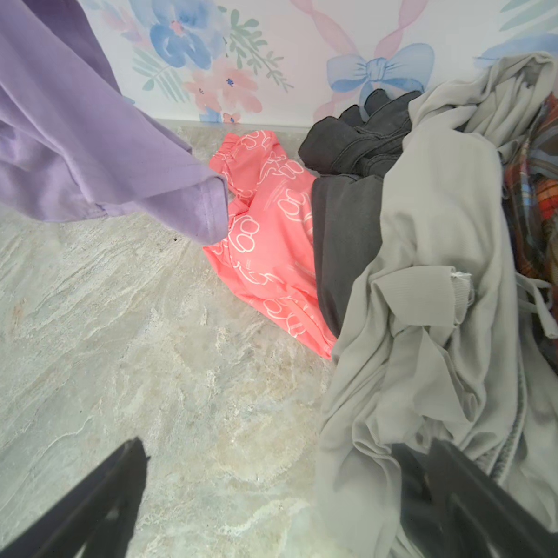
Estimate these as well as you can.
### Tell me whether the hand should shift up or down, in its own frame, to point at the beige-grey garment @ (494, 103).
The gripper should go up.

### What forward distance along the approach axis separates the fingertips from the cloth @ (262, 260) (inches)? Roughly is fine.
Approximately 10 inches.

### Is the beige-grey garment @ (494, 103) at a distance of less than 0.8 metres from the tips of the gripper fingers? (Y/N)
Y.

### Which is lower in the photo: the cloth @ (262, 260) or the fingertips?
In the photo, the fingertips appear lower than the cloth @ (262, 260).

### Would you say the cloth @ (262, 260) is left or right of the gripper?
The cloth @ (262, 260)? left.

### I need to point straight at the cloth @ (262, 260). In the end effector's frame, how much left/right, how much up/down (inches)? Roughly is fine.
Move 1 inch to the left and 2 inches down.

